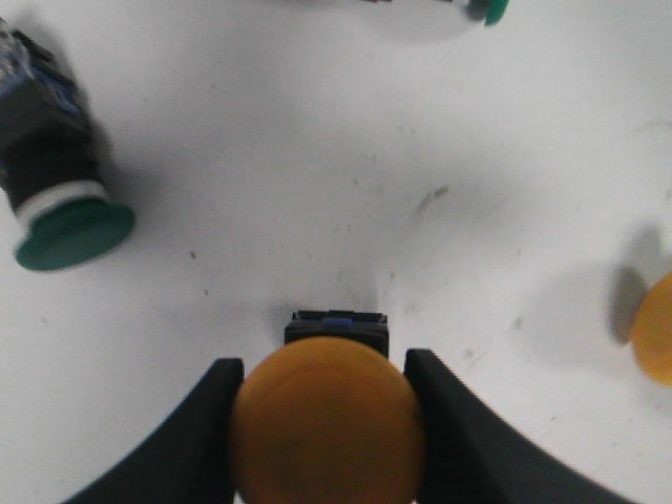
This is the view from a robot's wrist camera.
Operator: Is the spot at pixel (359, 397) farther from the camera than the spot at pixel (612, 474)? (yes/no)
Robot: No
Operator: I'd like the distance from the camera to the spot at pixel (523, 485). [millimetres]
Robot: 62
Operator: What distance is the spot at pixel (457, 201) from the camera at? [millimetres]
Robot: 189
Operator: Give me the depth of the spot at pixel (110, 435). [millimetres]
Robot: 196
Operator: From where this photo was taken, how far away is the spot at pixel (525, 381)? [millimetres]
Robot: 185
